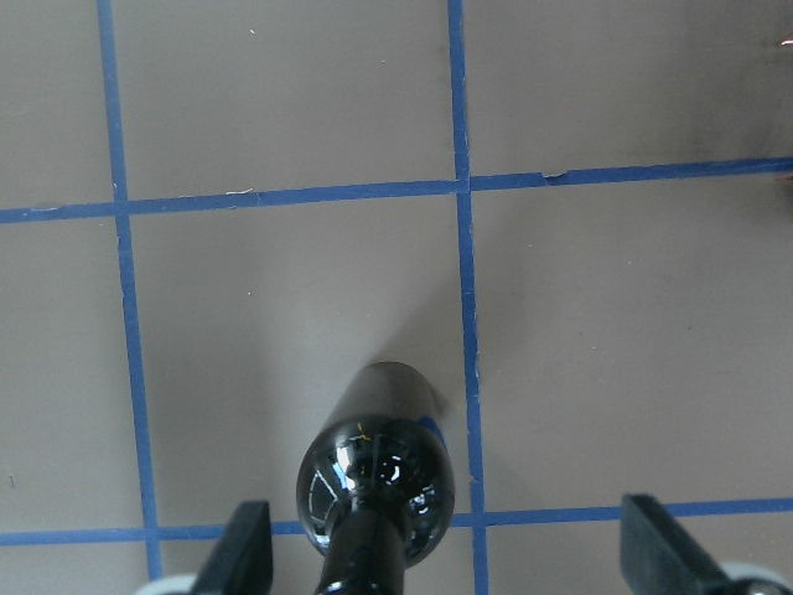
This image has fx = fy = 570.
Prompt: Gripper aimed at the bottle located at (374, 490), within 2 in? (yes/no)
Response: Yes.

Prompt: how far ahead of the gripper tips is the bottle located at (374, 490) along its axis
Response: 7.4 cm along the approach axis.

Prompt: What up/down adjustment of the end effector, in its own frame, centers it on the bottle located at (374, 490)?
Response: Move 2.7 cm down.

